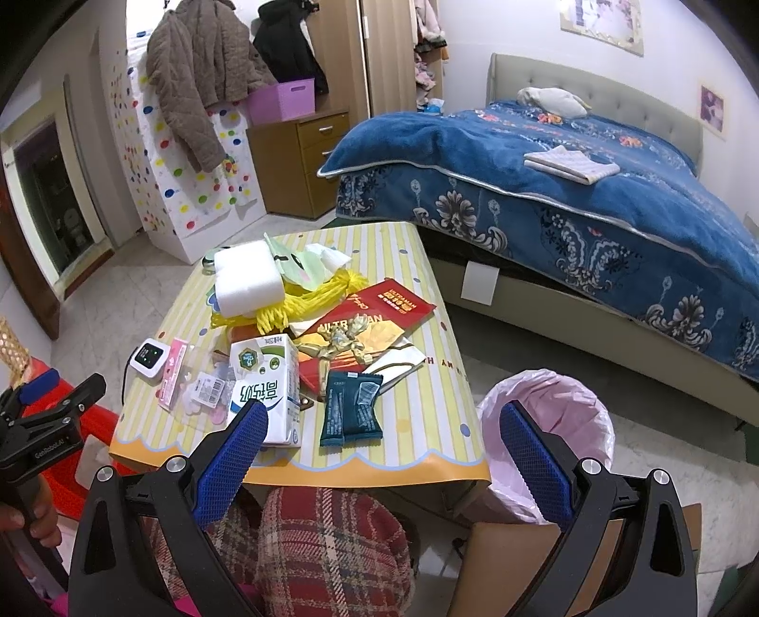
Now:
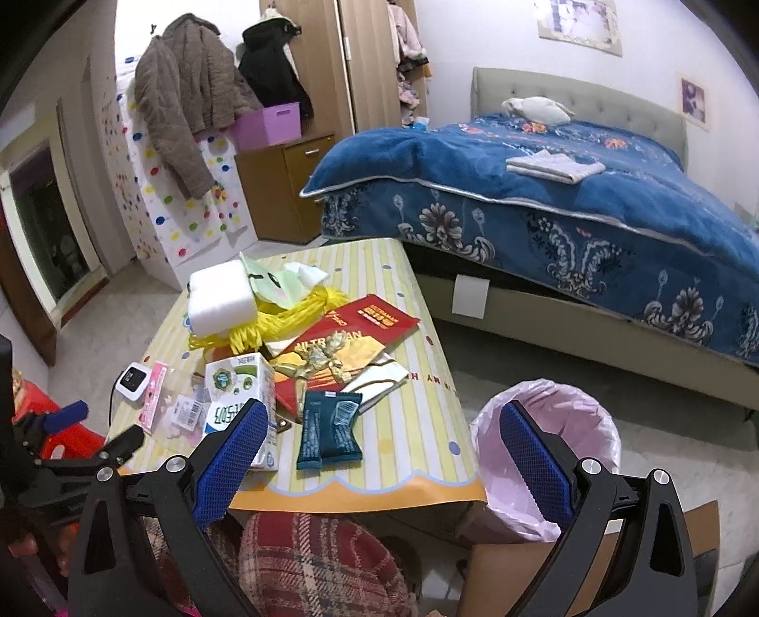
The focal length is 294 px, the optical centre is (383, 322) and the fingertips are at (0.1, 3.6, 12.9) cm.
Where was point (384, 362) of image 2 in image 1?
[403, 346]
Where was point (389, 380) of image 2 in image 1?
[407, 363]
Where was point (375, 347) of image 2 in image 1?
[395, 331]
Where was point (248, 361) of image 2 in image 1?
[275, 342]
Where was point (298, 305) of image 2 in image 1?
[321, 287]
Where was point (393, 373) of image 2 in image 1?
[411, 357]
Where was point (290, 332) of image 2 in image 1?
[313, 313]
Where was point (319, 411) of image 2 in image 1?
[343, 391]
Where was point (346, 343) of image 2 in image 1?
[368, 326]
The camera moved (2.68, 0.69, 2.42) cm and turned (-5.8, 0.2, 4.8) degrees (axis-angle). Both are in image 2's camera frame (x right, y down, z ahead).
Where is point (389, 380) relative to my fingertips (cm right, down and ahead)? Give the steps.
In image 1: (407, 363)
Lens distortion: too large to triangulate
Depth: about 26.8 cm
Right of the camera = (x - centre x) * depth / focal length = (389 - 383) * 26.8 / 294 = 0.5 cm
Down from the camera = (y - centre y) * depth / focal length = (380 - 322) * 26.8 / 294 = 5.3 cm
From the fingertips = (right, down, depth) - fingertips = (0.5, 5.3, 26.8) - (0.1, 3.6, 12.9) = (0.4, 1.7, 13.9) cm
Between the fingers? no
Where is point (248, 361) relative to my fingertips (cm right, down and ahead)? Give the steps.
In image 1: (275, 342)
Lens distortion: too large to triangulate
Depth: about 24.3 cm
Right of the camera: about -12.1 cm
Down from the camera: about 3.5 cm
From the fingertips = (right, down, depth) - fingertips = (-12.1, 3.5, 24.3) - (0.1, 3.6, 12.9) = (-12.2, -0.1, 11.4) cm
Between the fingers? no
